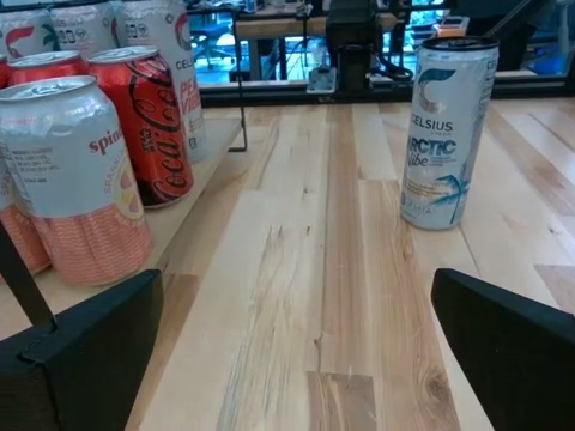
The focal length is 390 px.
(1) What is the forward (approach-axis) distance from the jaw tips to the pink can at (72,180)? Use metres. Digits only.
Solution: 0.118
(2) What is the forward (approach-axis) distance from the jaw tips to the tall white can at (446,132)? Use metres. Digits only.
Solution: 0.224
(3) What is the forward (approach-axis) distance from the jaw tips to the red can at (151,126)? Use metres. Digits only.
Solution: 0.215
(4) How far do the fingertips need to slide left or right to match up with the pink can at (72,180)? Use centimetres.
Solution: left 11.9
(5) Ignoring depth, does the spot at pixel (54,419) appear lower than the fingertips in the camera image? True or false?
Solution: true
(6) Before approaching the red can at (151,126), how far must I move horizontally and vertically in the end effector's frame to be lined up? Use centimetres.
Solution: left 9.8; up 2.1
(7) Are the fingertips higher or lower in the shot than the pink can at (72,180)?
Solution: lower
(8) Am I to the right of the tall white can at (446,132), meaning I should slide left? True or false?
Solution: false
